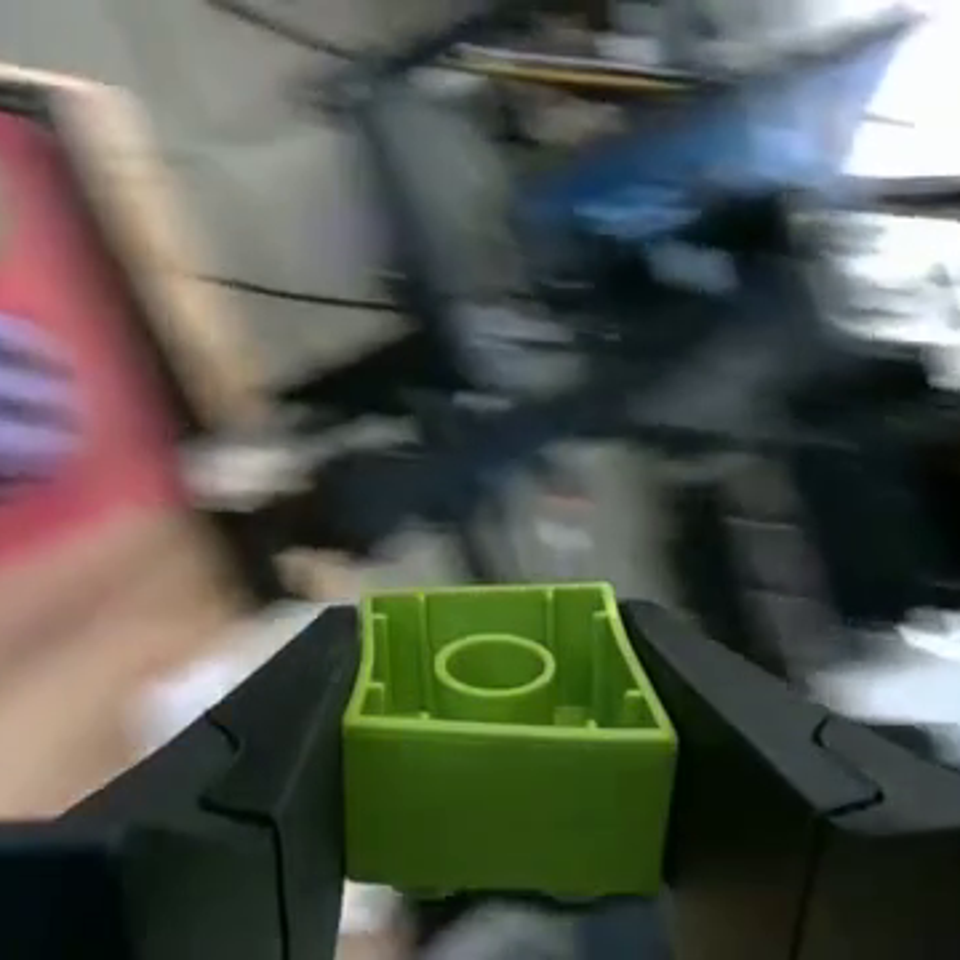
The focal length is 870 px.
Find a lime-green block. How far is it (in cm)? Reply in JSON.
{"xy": [465, 644], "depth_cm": 10.1}
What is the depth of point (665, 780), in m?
0.082
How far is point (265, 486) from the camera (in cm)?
68.7
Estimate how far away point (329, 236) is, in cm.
247.7
